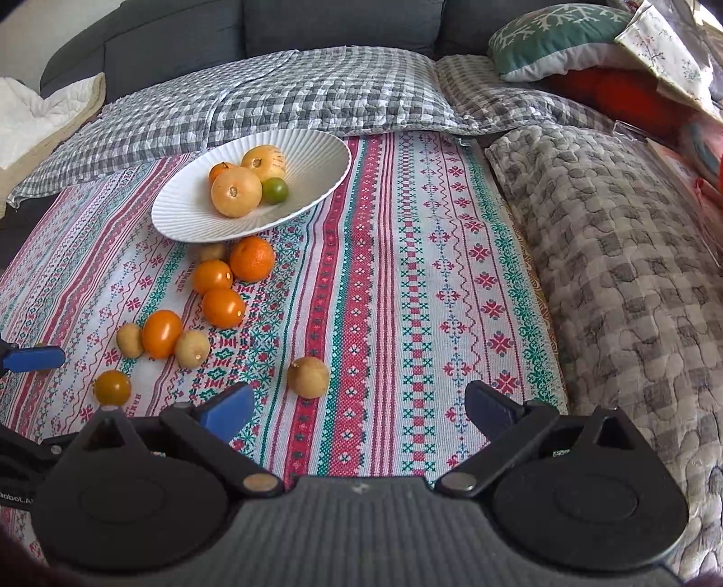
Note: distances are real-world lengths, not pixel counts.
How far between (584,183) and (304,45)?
0.833m

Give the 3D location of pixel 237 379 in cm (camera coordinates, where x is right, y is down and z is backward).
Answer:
(-8.1, 4.9, -21.1)

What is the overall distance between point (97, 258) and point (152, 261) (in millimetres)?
99

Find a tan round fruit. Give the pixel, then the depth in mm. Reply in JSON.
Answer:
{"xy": [308, 377], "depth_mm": 193}

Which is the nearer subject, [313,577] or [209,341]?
[313,577]

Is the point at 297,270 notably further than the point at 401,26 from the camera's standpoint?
No

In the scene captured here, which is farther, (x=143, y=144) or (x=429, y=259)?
(x=143, y=144)

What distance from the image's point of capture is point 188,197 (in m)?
0.325

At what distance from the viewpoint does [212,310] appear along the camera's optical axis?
0.231 meters

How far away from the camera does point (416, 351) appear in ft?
0.713

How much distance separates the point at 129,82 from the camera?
0.759 m

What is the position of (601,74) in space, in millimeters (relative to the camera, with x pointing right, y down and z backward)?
(382, -365, -325)

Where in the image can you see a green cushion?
(551, 40)

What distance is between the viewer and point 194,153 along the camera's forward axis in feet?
1.444

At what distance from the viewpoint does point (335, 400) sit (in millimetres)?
205

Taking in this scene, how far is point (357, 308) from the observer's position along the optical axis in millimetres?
243

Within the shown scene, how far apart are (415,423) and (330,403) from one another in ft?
0.176

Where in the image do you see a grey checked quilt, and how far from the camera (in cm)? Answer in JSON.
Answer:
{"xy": [294, 94], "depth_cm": 42.2}

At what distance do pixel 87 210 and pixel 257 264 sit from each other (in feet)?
1.313

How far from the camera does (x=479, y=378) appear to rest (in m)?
0.202
